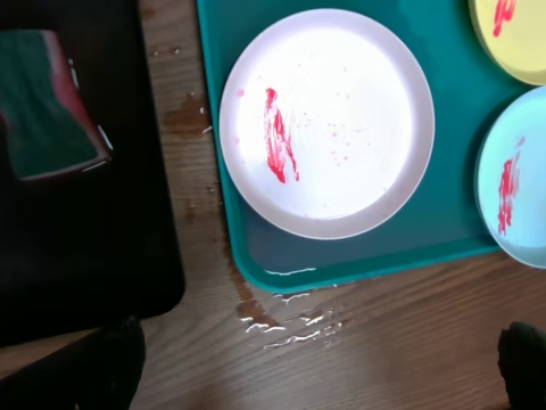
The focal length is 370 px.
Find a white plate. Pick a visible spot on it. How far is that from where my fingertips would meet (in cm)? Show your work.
Where the fingertips would meet: at (319, 336), depth: about 9.5 cm
White plate: at (327, 123), depth: about 32.2 cm
Forward = object depth - fingertip depth = 32.2 - 9.5 = 22.7 cm
Right of the fingertips: about 0.4 cm
Down from the fingertips: about -10.5 cm
Distance = sqrt(forward^2 + right^2 + down^2) = sqrt(22.7^2 + 0.4^2 + (-10.5)^2) = 25.0 cm
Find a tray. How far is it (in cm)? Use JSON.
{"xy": [253, 256], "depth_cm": 32.6}
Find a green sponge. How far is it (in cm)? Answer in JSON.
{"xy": [36, 114], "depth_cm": 23.9}
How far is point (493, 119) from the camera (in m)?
0.373
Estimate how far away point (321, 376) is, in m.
0.372
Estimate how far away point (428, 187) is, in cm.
36.5
